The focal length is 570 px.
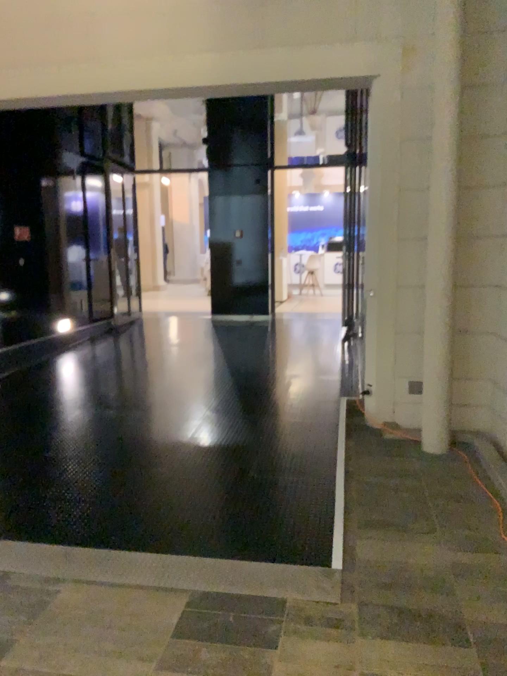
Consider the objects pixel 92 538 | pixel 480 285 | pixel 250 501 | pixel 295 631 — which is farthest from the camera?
pixel 480 285

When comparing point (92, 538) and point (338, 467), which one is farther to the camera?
point (338, 467)

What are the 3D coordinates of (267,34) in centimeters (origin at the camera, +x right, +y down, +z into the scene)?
(12, -250, 481)

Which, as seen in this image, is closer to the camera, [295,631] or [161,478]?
[295,631]

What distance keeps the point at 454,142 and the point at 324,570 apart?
3468 mm

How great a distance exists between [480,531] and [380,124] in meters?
3.21

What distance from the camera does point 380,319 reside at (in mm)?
4918

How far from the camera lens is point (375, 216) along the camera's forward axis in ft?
15.9

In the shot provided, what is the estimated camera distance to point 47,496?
3623mm

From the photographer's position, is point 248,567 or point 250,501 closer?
point 248,567

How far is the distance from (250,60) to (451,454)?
360 cm

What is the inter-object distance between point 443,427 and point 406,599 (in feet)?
6.84

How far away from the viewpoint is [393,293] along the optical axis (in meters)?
4.82

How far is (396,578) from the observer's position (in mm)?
2744

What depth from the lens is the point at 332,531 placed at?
3.16 metres

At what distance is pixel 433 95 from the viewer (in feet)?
13.5

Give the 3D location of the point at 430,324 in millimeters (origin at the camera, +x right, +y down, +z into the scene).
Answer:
(1340, -43, 4289)

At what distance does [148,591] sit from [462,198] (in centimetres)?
381

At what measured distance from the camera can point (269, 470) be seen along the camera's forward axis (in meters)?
3.89

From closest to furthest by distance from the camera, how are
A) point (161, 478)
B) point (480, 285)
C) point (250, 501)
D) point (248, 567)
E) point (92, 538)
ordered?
1. point (248, 567)
2. point (92, 538)
3. point (250, 501)
4. point (161, 478)
5. point (480, 285)

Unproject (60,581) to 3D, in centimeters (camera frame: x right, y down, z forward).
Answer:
(-92, 120, 272)

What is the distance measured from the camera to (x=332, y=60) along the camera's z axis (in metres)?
4.67

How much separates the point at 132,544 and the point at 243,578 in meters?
0.69
